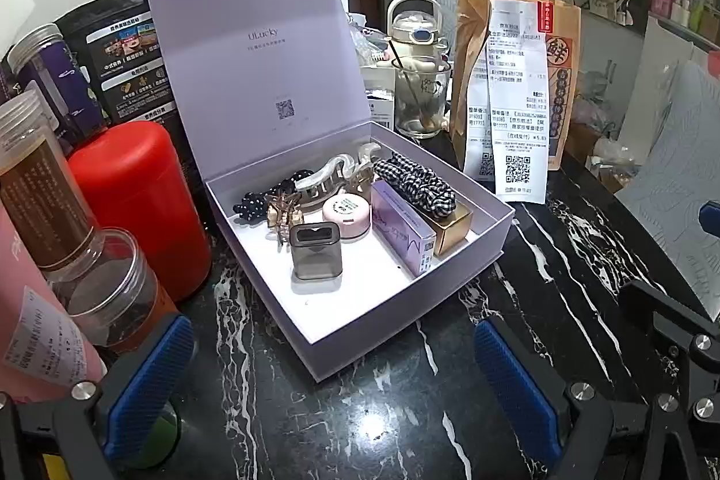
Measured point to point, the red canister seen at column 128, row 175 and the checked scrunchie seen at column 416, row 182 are 0.245 meters apart.
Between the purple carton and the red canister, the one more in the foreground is the red canister.
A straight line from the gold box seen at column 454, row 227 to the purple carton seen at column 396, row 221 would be 0.056 meters long.
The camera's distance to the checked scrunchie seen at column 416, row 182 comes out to 0.320 meters.
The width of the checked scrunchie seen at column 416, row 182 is 0.037 meters.
